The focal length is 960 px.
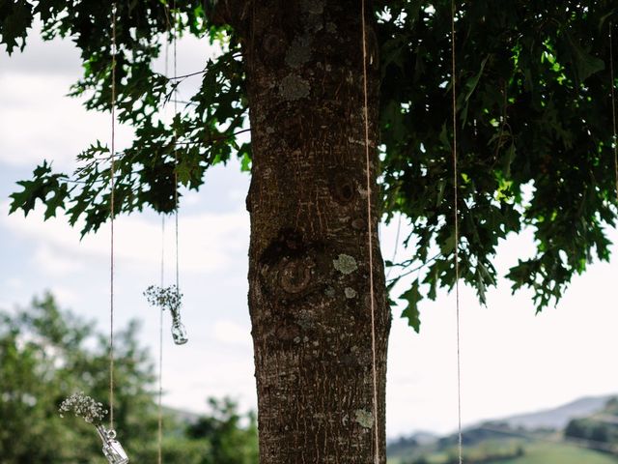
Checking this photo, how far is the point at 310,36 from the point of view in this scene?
3.53m

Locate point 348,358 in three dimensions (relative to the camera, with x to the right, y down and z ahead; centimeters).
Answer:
(13, 43, 326)

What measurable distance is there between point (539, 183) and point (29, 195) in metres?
2.56

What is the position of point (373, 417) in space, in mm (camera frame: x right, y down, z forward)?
(219, 630, 3283)

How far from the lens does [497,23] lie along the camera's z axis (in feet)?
12.3

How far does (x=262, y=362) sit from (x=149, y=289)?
114 centimetres

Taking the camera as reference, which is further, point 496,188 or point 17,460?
point 17,460

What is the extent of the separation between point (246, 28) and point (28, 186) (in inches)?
52.5

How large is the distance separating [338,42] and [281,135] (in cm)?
42

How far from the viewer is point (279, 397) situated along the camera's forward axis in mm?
3266

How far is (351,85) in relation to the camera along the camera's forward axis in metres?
3.54

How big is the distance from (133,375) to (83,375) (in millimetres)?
1990

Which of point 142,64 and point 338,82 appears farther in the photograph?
point 142,64

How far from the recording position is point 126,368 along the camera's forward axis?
129ft

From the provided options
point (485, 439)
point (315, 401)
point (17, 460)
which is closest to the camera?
point (315, 401)

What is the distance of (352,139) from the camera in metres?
3.48

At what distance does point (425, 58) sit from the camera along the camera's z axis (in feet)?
14.2

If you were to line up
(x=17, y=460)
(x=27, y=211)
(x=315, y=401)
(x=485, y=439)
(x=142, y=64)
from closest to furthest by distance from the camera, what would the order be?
(x=315, y=401) < (x=27, y=211) < (x=142, y=64) < (x=17, y=460) < (x=485, y=439)

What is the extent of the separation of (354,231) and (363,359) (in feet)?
1.47

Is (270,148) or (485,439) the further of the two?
(485,439)

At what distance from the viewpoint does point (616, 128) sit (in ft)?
15.0

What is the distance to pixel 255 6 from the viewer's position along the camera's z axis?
12.0ft

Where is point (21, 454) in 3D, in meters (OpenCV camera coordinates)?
(-8.34, 6.46, 28.00)
